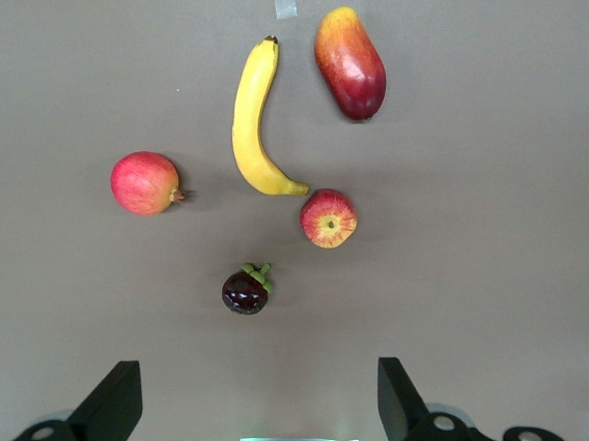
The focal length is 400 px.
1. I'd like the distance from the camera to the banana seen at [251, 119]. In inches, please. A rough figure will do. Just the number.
18
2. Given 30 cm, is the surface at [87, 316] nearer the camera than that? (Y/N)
N
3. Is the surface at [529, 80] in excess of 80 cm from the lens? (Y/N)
N
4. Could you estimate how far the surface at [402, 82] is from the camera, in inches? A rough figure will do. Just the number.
19
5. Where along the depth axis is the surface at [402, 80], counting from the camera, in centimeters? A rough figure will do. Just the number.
48
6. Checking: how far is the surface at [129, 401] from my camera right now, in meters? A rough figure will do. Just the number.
0.14
